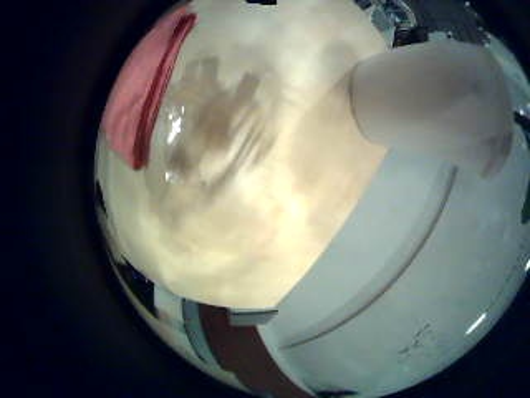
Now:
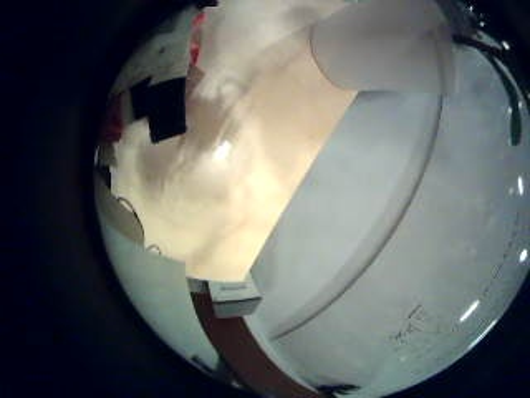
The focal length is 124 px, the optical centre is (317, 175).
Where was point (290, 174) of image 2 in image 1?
[325, 233]
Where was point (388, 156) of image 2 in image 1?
[410, 186]
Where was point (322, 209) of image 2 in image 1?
[343, 236]
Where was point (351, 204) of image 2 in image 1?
[373, 233]
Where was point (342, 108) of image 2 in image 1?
[375, 164]
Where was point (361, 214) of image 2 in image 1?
[382, 244]
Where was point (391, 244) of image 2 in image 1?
[408, 273]
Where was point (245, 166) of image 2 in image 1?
[287, 235]
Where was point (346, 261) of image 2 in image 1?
[364, 286]
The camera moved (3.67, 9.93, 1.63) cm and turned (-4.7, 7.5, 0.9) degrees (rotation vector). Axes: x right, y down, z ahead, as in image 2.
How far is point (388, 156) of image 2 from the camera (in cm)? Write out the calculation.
In image 1: (410, 186)
Lens distortion: too large to triangulate
Depth ≈ 56.9 cm
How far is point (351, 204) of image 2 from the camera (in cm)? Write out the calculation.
In image 1: (373, 233)
Lens distortion: too large to triangulate
Depth ≈ 61.0 cm
